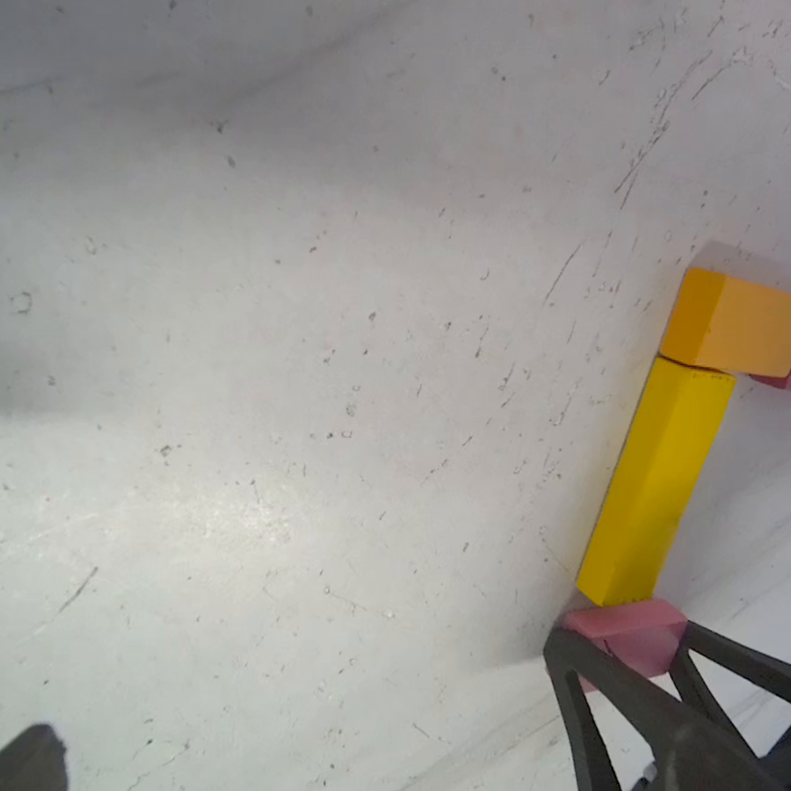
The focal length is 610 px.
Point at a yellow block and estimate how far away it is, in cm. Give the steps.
Location: (686, 395)
Opposite edges: (608, 605), (696, 369)
Apparent size = sqrt((696 - 608)^2 + (605 - 369)^2) = 252 px
True size ≈ 8.9 cm
Depth = focal length * true size / apparent size = 610 * 8.9 / 252 = 21.5 cm
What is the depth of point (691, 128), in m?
0.188
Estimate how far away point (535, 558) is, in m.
0.229
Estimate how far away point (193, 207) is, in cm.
13.1
